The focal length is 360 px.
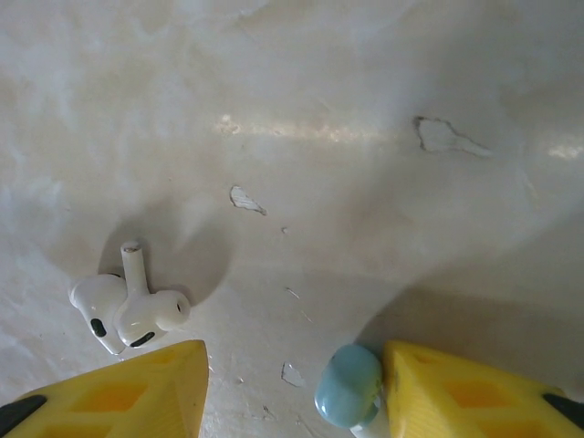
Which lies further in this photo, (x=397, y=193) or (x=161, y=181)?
(x=161, y=181)

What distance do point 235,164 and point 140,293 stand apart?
0.055m

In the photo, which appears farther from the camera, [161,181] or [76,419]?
[161,181]

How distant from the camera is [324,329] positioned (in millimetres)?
99

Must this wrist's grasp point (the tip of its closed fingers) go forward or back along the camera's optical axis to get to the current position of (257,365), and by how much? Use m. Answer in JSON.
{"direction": "forward", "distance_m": 0.018}

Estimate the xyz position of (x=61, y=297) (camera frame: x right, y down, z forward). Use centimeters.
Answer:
(-9.3, 3.0, 14.3)

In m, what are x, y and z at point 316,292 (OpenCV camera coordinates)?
(0.006, 0.019, 0.097)

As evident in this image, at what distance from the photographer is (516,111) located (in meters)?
0.070

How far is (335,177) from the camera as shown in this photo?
0.088 meters

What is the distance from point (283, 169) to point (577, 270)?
2.68 inches

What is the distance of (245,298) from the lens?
10.7 centimetres

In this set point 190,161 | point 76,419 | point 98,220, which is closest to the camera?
point 76,419

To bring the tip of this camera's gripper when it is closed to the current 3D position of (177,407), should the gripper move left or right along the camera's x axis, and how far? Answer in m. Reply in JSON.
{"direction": "left", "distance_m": 0.024}

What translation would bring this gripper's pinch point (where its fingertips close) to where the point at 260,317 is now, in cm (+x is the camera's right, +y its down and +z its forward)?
(-1.0, -0.7, 1.3)

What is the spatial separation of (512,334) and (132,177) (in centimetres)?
11.3

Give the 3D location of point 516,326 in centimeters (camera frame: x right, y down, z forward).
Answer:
(5.0, 2.3, 8.0)

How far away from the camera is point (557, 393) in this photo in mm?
64

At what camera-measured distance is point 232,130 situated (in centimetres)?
9.6

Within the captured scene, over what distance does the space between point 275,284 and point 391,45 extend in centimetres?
6.6

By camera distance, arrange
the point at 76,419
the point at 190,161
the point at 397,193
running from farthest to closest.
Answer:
the point at 190,161 → the point at 397,193 → the point at 76,419

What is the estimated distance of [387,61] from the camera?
0.254 ft

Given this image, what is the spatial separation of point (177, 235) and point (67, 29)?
2.84 inches

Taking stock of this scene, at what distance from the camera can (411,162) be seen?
0.080 meters

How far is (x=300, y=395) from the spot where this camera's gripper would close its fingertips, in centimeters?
2.2

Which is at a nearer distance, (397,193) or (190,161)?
(397,193)

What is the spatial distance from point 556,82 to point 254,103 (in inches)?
2.54

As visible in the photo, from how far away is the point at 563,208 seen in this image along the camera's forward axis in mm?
71
